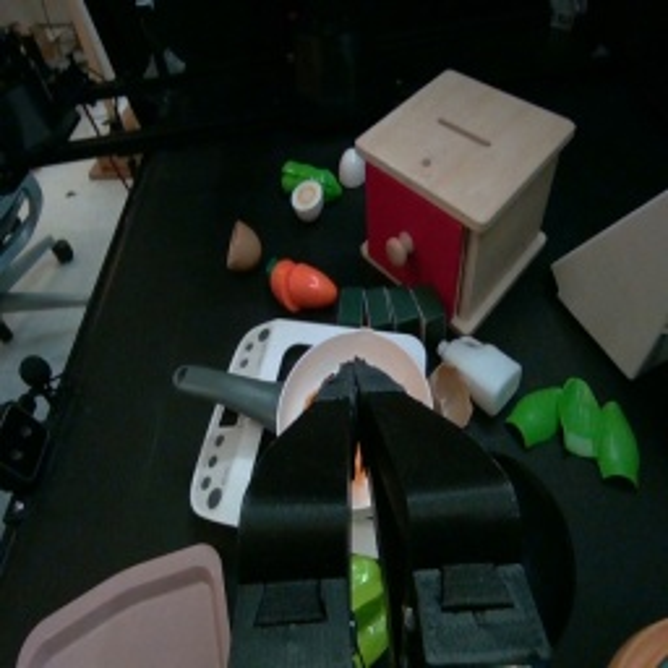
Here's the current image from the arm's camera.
How much distance lies between the surface at 335,22 and the surface at 35,580, point to point in millimeters? 573
How much distance lies between the surface at 645,280 and the surface at 382,382, point to point in millimeters? 318
How much distance lies between the surface at 259,126 and the surface at 61,311, point to point in millimeters? 1077
Next: depth of the surface at 272,197 minus depth of the surface at 382,382. I need it in millimeters. 444
Which has more distance from the camera: the surface at 259,126 or the surface at 61,311? surface at 61,311
